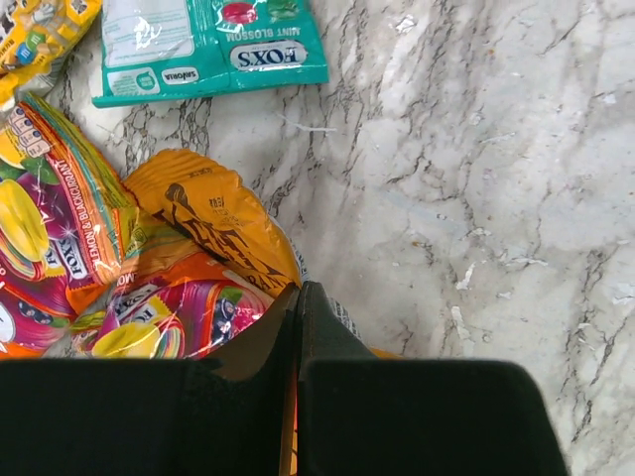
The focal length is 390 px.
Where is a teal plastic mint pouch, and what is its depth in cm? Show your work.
Location: (171, 50)
Edge pixels: (103, 53), (323, 53)
Apparent span = 323 - 103 = 220 px
True span ≈ 12.9 cm
Distance from the camera = focal length · true span / apparent span = 390 · 12.9 / 220 = 22.9 cm
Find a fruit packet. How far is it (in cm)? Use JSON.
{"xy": [41, 30], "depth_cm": 22.3}
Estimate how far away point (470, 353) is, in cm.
25.0
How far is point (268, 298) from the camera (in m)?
0.220
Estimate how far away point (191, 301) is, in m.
0.213
